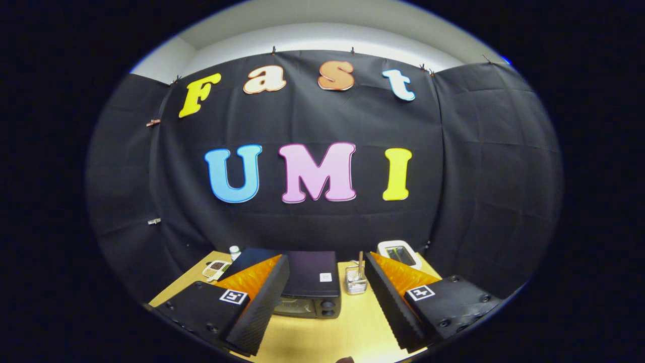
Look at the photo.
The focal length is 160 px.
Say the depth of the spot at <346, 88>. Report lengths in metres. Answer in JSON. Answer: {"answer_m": 0.757}
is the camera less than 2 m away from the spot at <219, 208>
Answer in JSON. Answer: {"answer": true}
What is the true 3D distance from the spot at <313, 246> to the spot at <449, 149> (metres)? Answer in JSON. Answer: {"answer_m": 1.072}
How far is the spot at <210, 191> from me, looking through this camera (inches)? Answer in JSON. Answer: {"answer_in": 30.9}
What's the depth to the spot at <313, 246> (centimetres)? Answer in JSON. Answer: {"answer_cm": 87.6}
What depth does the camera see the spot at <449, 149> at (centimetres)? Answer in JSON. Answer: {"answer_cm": 80.5}
